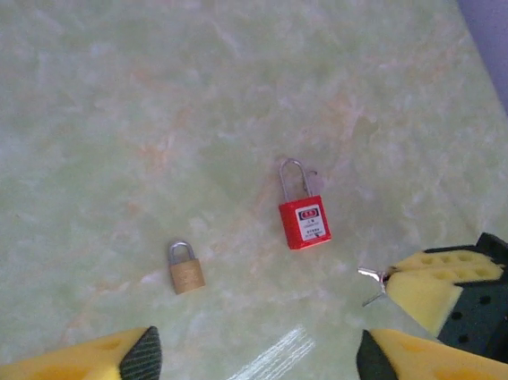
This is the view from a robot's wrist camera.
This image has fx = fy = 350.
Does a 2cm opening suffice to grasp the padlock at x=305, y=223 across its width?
No
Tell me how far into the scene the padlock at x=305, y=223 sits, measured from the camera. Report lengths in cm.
Roughly 33.1cm
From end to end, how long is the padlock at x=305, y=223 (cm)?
Roughly 9.0cm
